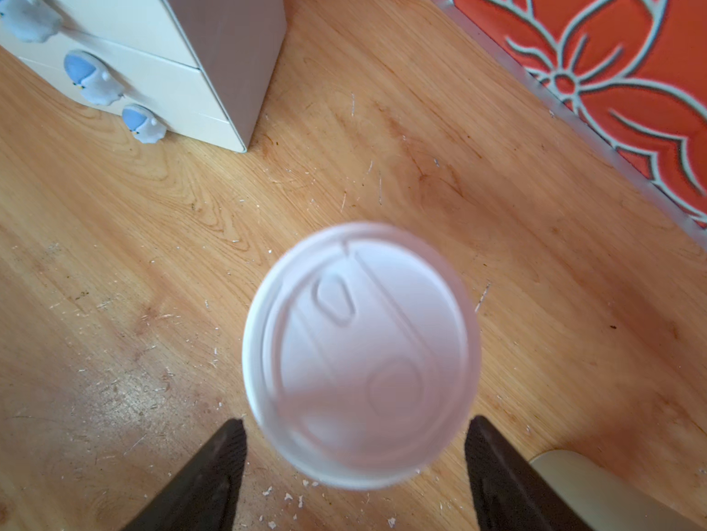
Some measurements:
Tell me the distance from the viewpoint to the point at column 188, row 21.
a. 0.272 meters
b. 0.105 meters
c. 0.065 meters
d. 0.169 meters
d
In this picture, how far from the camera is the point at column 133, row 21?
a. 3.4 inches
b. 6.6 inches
b
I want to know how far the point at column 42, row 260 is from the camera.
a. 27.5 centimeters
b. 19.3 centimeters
a
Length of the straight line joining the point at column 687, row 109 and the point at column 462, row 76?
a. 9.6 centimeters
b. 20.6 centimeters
b
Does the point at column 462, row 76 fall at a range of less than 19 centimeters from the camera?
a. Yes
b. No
b
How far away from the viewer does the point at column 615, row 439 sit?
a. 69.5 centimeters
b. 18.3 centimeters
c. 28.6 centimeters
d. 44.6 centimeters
c
